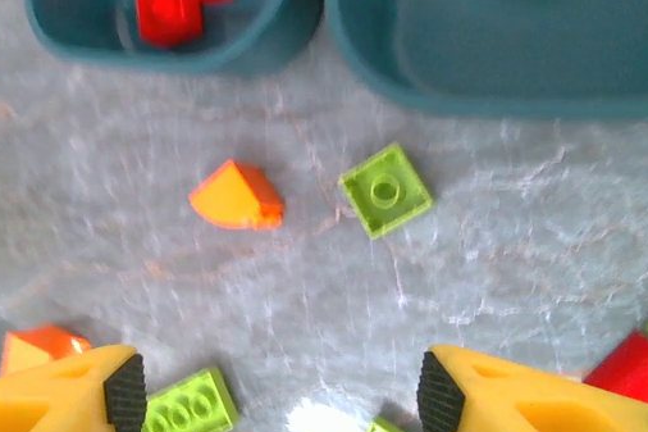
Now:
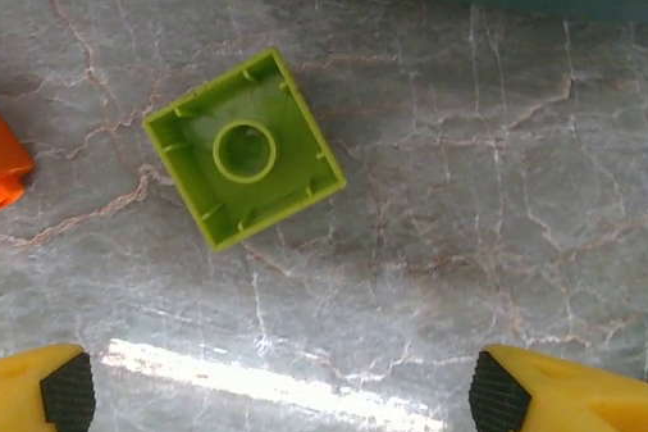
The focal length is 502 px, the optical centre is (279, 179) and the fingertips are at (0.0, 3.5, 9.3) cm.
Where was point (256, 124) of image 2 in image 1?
[389, 181]
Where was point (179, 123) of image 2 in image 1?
[355, 182]
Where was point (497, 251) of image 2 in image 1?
[531, 247]
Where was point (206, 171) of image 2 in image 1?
[368, 204]
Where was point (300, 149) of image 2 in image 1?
[410, 191]
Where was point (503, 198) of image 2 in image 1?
[531, 216]
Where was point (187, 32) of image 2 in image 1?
[358, 141]
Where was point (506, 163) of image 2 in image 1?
[530, 197]
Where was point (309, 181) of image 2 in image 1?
[415, 204]
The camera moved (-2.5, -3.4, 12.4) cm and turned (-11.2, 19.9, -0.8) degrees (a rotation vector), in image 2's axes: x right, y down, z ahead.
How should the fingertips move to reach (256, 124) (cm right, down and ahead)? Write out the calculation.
Match in image 1: (389, 181)
Lens distortion: small
Corrected for the turn = (389, 181) rotated by (11.2, -19.9, 0.8) degrees = (213, 82)
Shift in x = 213 − 256 = -43 px
Pixels from centre = 213 − 279 = -66 px
Depth = (focal length × move right − pixels from centre × move ahead) ÷ shift = (502 × (-2.5) − (-66) × 12.4) ÷ (-43) = (-1255 − (-818.4)) ÷ (-43) = -436.6 ÷ (-43) = 10.2 cm
Right of the camera = (x − centre x) × depth ÷ focal length = (256 − 279) × 10.2 ÷ 502 = -0.5 cm
Down from the camera = (y − centre y) × depth ÷ focal length = (124 − 179) × 10.2 ÷ 502 = -1.1 cm
From the fingertips = (right, down, depth) − fingertips = (-0.5, -1.1, 10.2) − (0.0, 3.5, 9.3) = (-0.5, -4.6, 0.9) cm
Would closing now pinch that exact spot? no
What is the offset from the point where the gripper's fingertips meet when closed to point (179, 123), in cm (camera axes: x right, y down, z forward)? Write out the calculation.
Match in image 1: (355, 182)
Lens distortion: small
Corrected for the turn = (355, 182) rotated by (11.2, -19.9, 0.8) degrees = (179, 81)
Shift in y = 81 − 123 = -42 px
Pixels from centre = 81 − 179 = -98 px
Depth = (focal length × move down − pixels from centre × move ahead) ÷ shift = (502 × (-3.4) − (-98) × 12.4) ÷ (-42) = (-1706.8 − (-1215.2)) ÷ (-42) = -491.6 ÷ (-42) = 11.7 cm
Right of the camera = (x − centre x) × depth ÷ focal length = (179 − 279) × 11.7 ÷ 502 = -2.3 cm
Down from the camera = (y − centre y) × depth ÷ focal length = (123 − 179) × 11.7 ÷ 502 = -1.3 cm
From the fingertips = (right, down, depth) − fingertips = (-2.3, -1.3, 11.7) − (0.0, 3.5, 9.3) = (-2.3, -4.8, 2.4) cm
Would closing now pinch that exact spot? no
